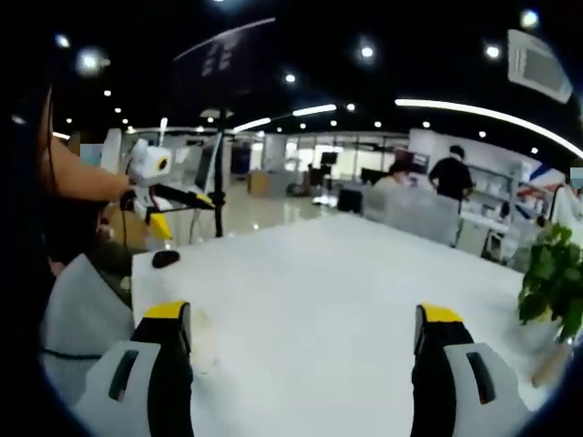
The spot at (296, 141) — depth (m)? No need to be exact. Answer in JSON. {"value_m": 5.7}
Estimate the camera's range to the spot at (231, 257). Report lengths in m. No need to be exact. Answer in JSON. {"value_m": 0.6}
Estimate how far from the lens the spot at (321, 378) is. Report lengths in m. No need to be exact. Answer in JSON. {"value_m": 0.2}
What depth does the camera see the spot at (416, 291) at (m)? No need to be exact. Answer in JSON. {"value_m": 0.5}
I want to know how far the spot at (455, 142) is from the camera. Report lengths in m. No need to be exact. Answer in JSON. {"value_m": 3.4}
